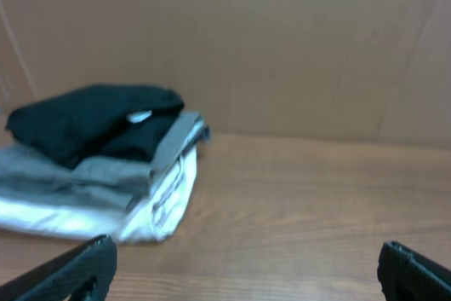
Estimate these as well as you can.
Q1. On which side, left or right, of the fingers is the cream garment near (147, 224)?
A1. The cream garment near (147, 224)? left.

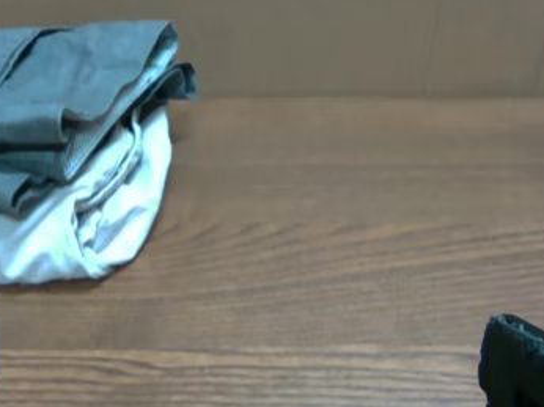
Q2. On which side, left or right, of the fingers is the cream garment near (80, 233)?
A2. The cream garment near (80, 233)? left.

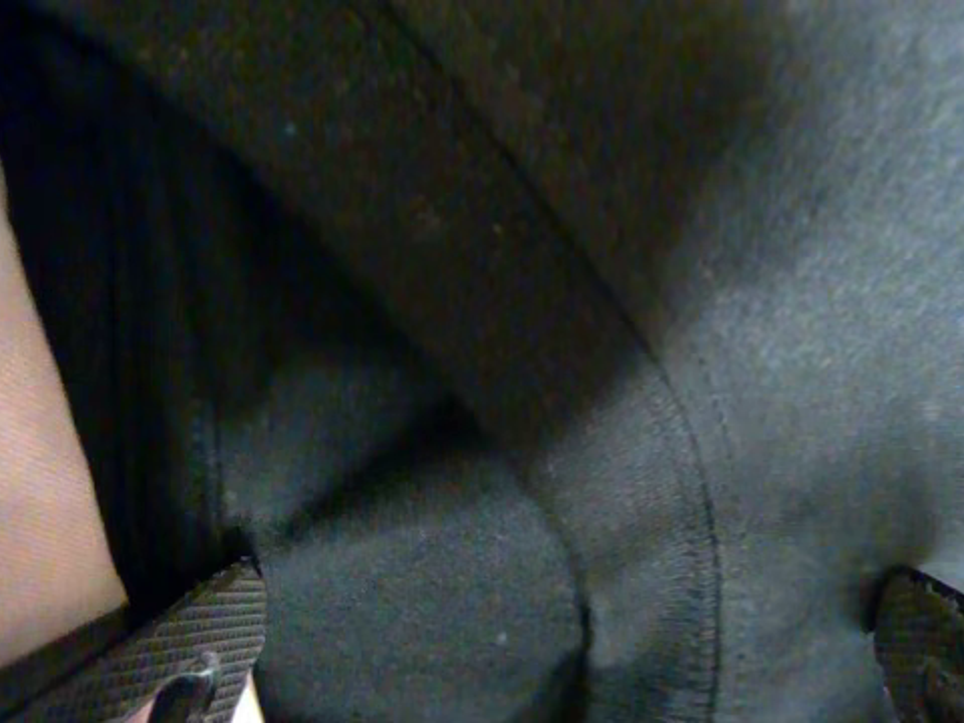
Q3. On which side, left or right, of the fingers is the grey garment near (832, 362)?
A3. The grey garment near (832, 362)? right.

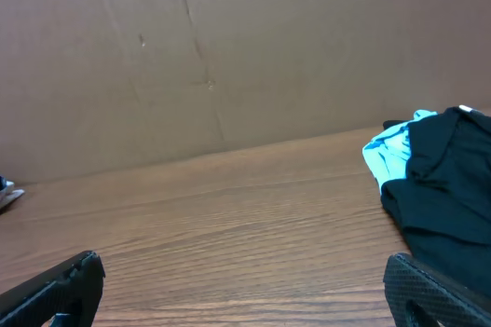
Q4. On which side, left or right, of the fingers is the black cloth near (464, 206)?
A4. The black cloth near (464, 206)? right.

